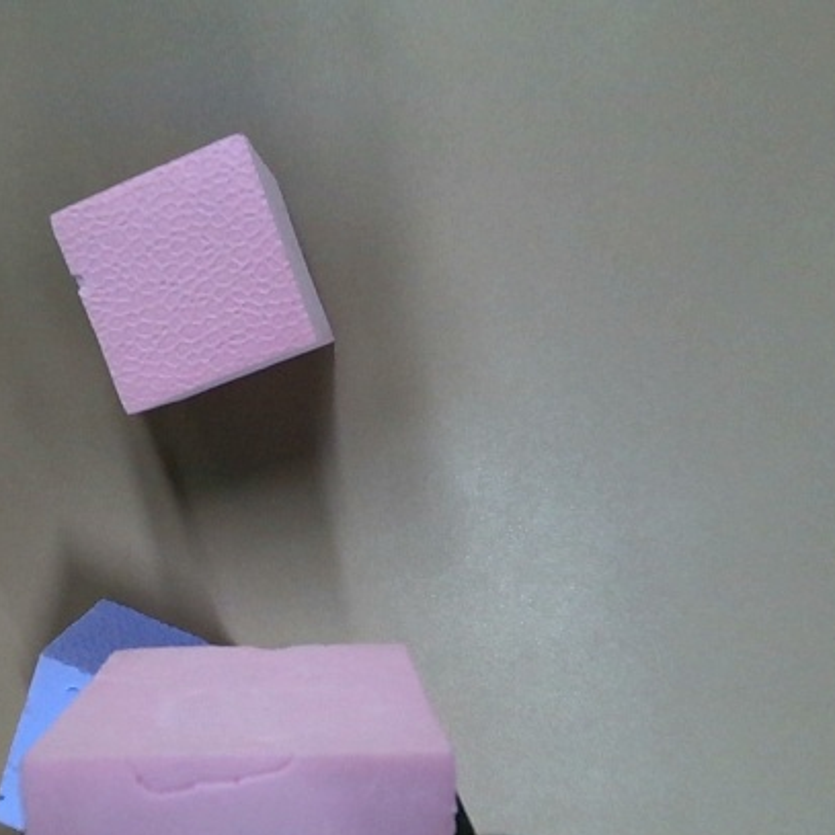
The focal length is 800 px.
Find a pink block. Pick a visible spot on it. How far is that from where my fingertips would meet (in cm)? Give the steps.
Where the fingertips would meet: pixel (260, 784), depth ≈ 16.4 cm
Pink block: pixel (187, 265), depth ≈ 21.6 cm
Forward = object depth - fingertip depth = 21.6 - 16.4 = 5.2 cm
Right of the fingertips ≈ -2.3 cm
Down from the fingertips ≈ -12.3 cm
Distance = √(forward² + right² + down²) = √(5.2² + (-2.3)² + (-12.3)²) = 13.6 cm
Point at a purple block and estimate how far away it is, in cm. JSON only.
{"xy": [109, 626], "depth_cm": 28.4}
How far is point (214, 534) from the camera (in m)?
0.297
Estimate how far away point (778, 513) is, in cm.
27.6
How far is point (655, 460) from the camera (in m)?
0.277
